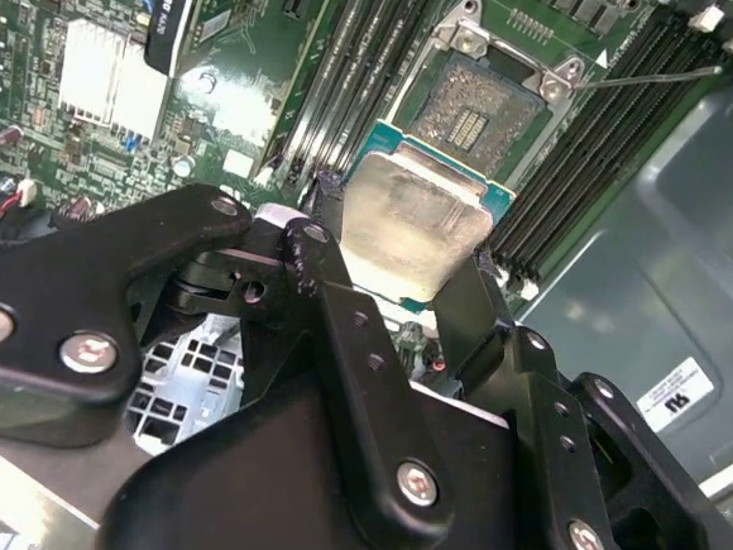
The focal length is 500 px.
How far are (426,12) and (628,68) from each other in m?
0.097

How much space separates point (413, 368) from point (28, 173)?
26.3 centimetres

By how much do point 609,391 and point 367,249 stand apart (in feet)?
0.240

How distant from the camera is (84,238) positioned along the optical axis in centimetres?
7.7

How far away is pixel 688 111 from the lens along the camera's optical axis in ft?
0.783

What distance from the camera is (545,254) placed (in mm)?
283

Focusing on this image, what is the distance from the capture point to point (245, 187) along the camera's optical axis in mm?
265

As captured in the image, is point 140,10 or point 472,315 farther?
point 140,10

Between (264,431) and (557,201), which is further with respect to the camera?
(557,201)

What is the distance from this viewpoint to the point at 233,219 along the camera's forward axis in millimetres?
103

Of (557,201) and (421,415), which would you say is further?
(557,201)

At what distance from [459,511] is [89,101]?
244 mm

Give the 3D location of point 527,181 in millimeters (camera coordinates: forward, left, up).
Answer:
(259, -83, 48)

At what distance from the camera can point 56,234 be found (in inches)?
2.93

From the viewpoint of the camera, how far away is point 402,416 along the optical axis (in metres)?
0.071

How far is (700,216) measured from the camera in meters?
0.216

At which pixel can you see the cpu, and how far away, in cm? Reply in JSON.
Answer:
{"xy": [412, 226], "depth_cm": 14.3}

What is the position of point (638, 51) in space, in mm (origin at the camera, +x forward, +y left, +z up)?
(218, -120, 99)
